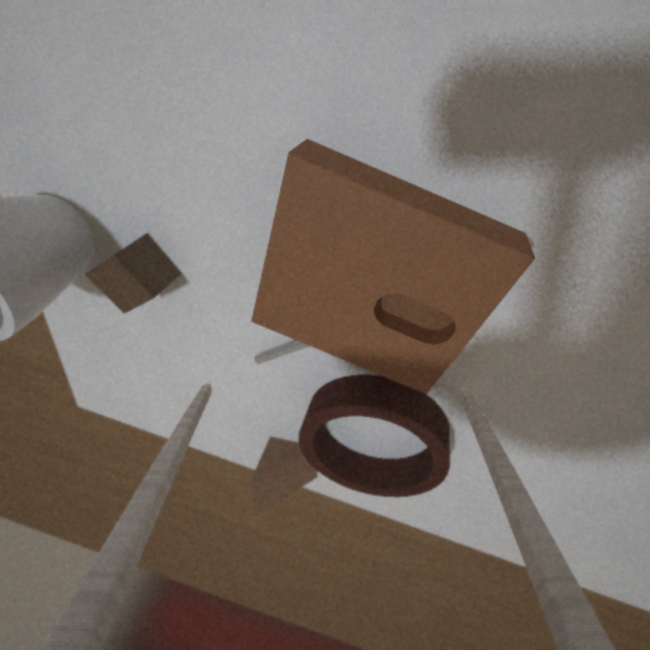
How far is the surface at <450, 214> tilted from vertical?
1°
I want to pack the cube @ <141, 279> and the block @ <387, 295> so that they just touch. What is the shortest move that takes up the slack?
0.050 m
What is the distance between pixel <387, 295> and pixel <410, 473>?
0.141 m
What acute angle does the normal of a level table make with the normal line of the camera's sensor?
41°
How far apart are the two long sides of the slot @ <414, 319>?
0.019 m
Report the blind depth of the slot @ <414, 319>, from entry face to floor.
0.011 m
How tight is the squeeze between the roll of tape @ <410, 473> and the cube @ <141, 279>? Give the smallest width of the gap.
0.107 m
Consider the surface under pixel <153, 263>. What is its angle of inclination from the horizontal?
90°
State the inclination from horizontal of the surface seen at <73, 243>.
76°
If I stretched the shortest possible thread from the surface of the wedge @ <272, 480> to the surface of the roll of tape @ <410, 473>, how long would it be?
0.012 m
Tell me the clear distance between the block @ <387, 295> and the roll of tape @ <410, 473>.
0.020 m
